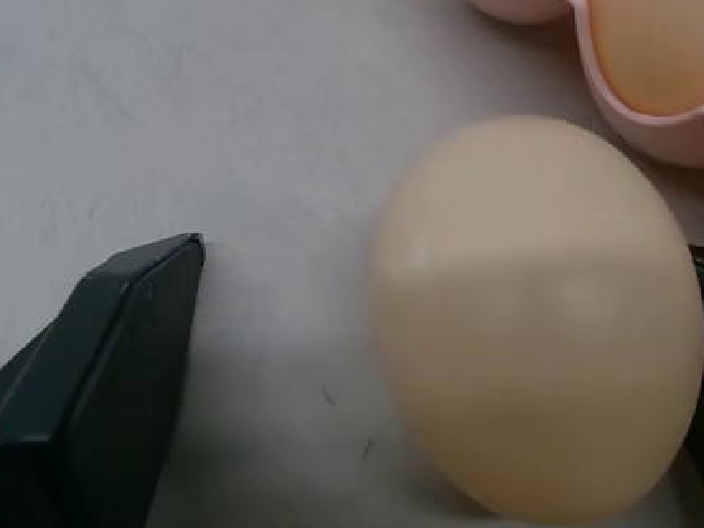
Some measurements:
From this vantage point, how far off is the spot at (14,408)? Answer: ~62 millimetres.
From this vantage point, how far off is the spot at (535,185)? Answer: ~72 millimetres.
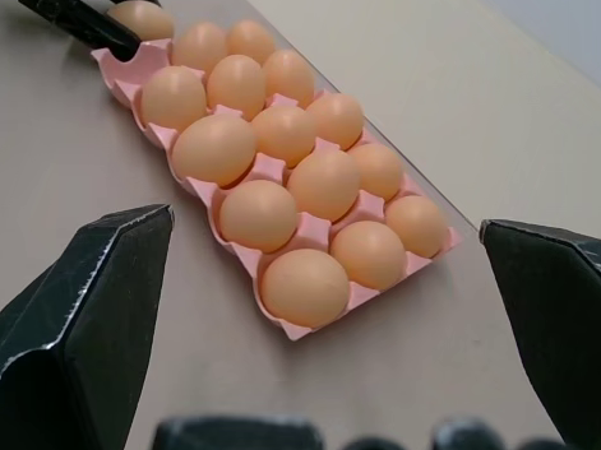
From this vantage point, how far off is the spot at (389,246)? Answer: ~265 millimetres.
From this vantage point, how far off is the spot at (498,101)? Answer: ~515 millimetres.
